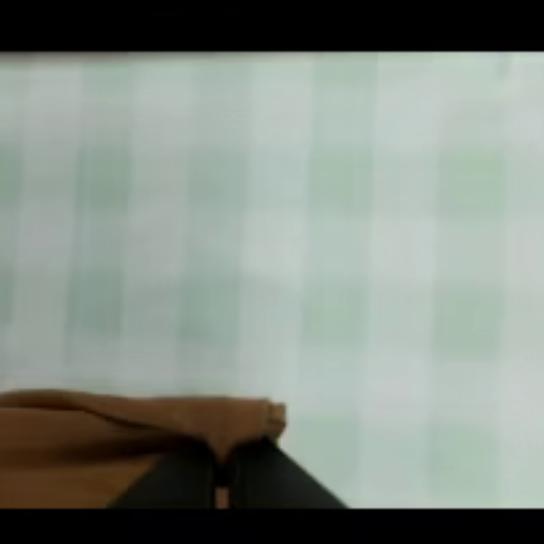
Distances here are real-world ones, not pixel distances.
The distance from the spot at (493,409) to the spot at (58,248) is 29.8 centimeters.
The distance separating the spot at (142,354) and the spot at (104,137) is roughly 15.4 centimeters.
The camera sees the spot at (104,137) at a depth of 43.1 centimeters.
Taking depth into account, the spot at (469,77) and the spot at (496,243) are 10.9 centimeters apart.
